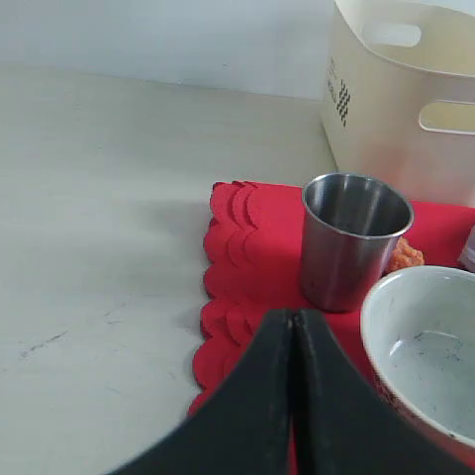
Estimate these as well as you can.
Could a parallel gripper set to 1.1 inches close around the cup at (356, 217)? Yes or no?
no

